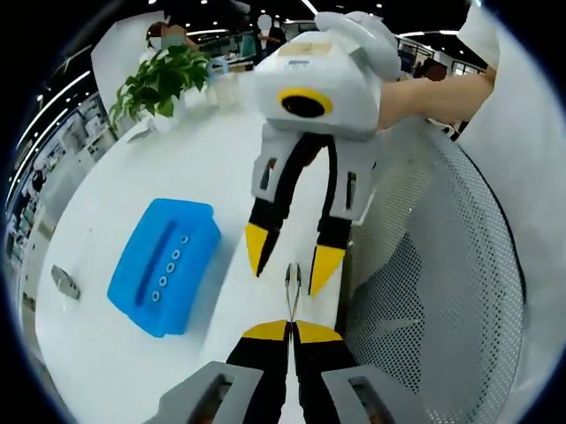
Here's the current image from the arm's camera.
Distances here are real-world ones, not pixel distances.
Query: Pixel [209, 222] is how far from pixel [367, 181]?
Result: 18.0 cm
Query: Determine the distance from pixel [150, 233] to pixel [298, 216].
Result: 22.5 cm
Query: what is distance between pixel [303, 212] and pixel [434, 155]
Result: 19.6 cm
